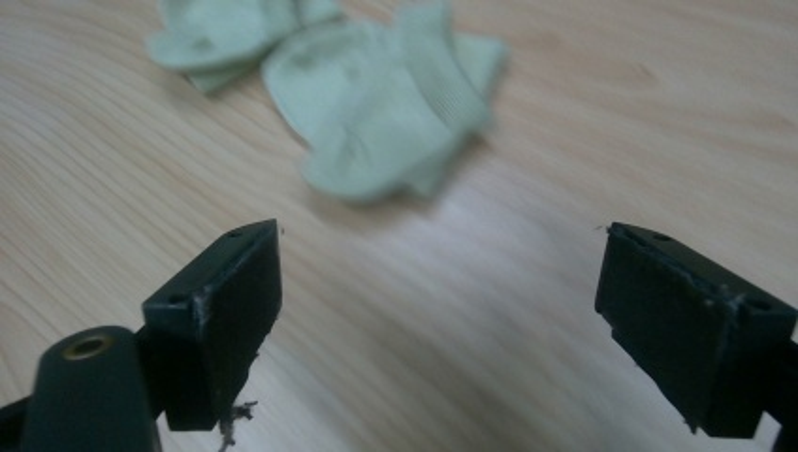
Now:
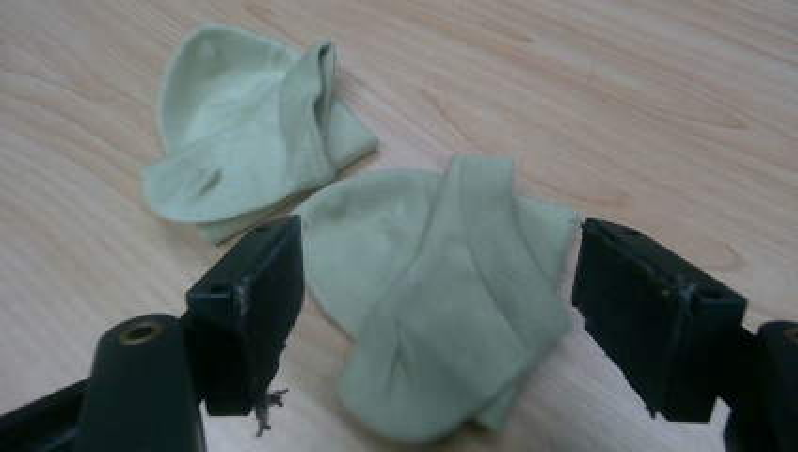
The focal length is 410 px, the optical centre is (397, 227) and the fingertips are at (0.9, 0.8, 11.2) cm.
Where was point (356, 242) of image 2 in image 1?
[321, 83]
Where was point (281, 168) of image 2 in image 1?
[256, 26]
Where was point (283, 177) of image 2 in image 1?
[258, 32]
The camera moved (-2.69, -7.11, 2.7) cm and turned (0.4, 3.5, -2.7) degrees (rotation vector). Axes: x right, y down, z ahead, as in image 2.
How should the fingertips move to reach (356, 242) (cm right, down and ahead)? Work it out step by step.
In image 1: (321, 83)
Lens distortion: small
Corrected for the turn = (321, 83) rotated by (-0.4, -3.5, 2.7) degrees = (302, 80)
Disparity in y = 80 - 242 = -162 px
Pixels from centre = 80 - 227 = -147 px
Depth = (focal length * move down - pixels from centre * move ahead) / disparity = (410 * (-7.11) - (-147) * 2.7) / (-162) = (-2915.1 - (-396.9)) / (-162) = -2518.2 / (-162) = 15.5 cm
Right of the camera = (x - centre x) * depth / focal length = (356 - 397) * 15.5 / 410 = -1.6 cm
Down from the camera = (y - centre y) * depth / focal length = (242 - 227) * 15.5 / 410 = 0.6 cm
Offset = (right, down, depth) - fingertips = (-1.6, 0.6, 15.5) - (0.9, 0.8, 11.2) = (-2.5, -0.2, 4.3) cm
Between the fingers? no
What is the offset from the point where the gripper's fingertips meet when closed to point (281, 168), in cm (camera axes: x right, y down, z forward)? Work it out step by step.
In image 1: (256, 26)
Lens distortion: small
Corrected for the turn = (256, 26) rotated by (-0.4, -3.5, 2.7) degrees = (238, 18)
Disparity in y = 18 - 168 = -150 px
Pixels from centre = 18 - 227 = -209 px
Depth = (focal length * move down - pixels from centre * move ahead) / disparity = (410 * (-7.11) - (-209) * 2.7) / (-150) = (-2915.1 - (-564.3)) / (-150) = -2350.8 / (-150) = 15.7 cm
Right of the camera = (x - centre x) * depth / focal length = (281 - 397) * 15.7 / 410 = -4.4 cm
Down from the camera = (y - centre y) * depth / focal length = (168 - 227) * 15.7 / 410 = -2.3 cm
Offset = (right, down, depth) - fingertips = (-4.4, -2.3, 15.7) - (0.9, 0.8, 11.2) = (-5.3, -3.1, 4.5) cm
Between the fingers? no
